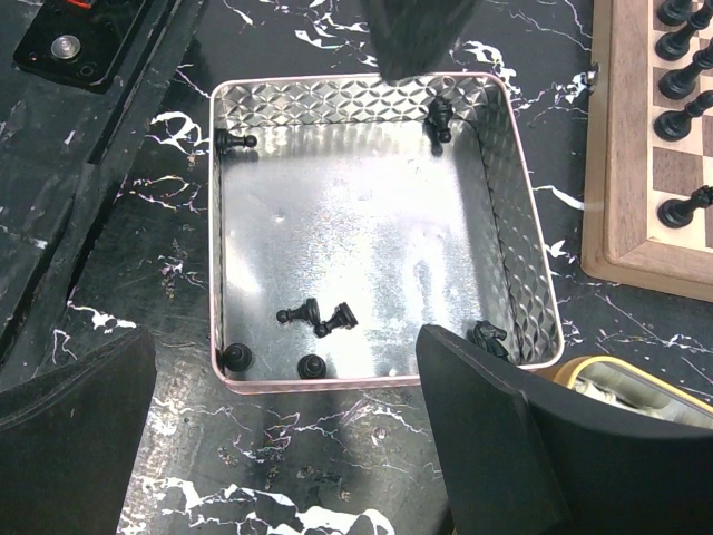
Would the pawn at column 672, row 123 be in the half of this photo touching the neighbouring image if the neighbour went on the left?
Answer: no
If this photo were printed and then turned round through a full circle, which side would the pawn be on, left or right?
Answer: right
